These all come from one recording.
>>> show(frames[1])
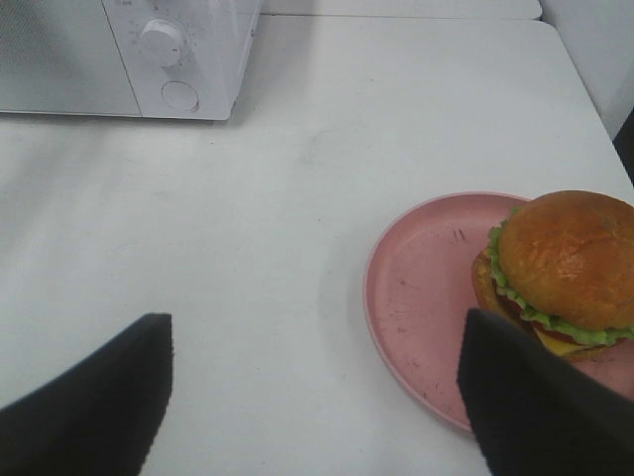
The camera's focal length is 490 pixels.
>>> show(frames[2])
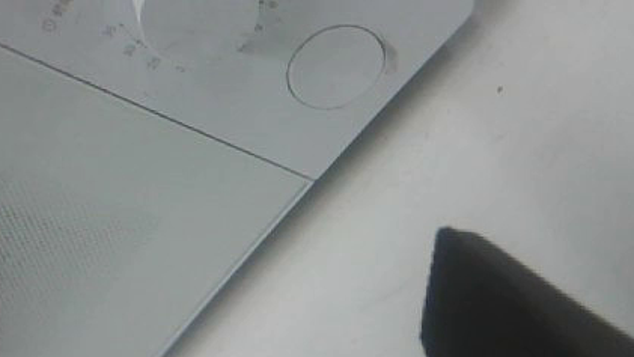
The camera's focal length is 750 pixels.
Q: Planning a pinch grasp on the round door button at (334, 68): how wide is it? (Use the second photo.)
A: 3 centimetres
